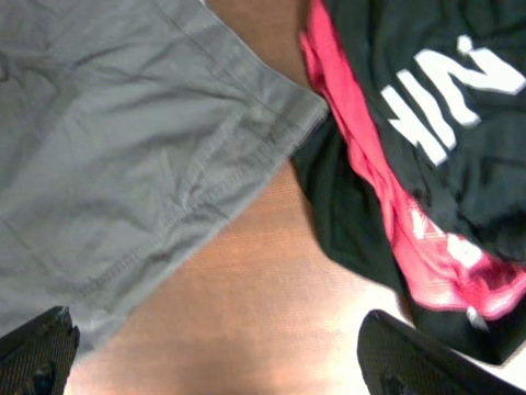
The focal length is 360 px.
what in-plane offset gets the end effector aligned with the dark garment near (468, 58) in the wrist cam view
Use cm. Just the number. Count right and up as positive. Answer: [23.6, 5.2]
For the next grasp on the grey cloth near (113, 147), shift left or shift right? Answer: left
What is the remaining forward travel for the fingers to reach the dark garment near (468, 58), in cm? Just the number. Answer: 28.6
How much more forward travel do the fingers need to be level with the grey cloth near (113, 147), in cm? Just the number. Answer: 32.6
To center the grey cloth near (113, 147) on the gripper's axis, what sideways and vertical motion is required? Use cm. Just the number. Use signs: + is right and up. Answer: [-12.1, -4.8]
